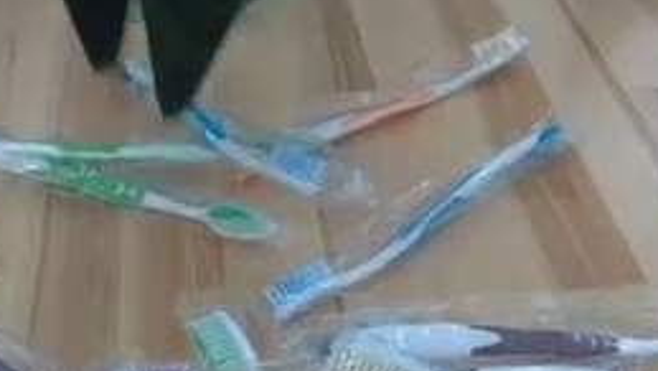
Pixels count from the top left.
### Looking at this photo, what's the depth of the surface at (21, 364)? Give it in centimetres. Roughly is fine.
31 centimetres

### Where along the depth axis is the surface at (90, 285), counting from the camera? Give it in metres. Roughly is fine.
0.34 metres

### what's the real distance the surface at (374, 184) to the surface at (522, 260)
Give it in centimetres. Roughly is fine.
8 centimetres

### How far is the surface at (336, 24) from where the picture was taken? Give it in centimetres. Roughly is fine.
50 centimetres

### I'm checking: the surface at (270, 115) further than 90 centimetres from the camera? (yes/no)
no

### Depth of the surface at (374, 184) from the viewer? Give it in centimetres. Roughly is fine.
39 centimetres

